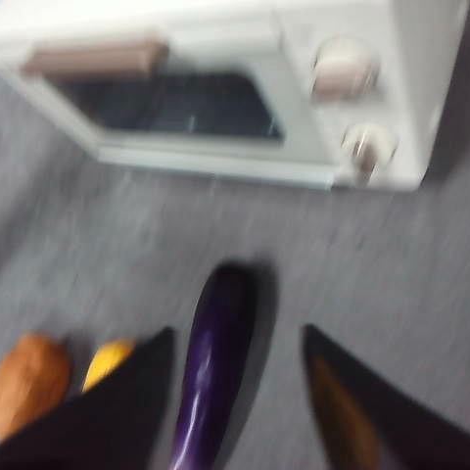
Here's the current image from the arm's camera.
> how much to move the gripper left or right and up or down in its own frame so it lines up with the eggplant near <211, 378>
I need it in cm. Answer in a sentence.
The alignment correction needed for the eggplant near <211, 378> in the gripper's frame is 1.9cm to the left and 14.2cm down.
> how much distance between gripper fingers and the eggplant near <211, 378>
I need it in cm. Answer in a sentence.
Right now, the eggplant near <211, 378> is 21.2cm from the gripper tips.
